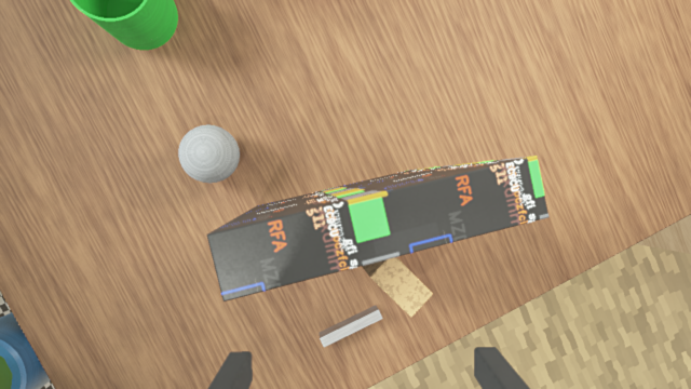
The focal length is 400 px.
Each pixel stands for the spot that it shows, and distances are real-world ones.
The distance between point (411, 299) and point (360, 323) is 0.11 m.
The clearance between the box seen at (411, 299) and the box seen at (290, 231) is 0.03 m.
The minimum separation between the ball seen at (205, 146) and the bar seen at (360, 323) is 0.19 m.
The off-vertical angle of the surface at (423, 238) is 90°.
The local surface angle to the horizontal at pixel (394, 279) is 0°.
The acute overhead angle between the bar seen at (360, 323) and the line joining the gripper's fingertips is 23°.
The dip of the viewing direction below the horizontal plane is 83°.
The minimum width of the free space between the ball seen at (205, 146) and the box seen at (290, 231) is 0.04 m.
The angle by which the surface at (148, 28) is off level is 90°.
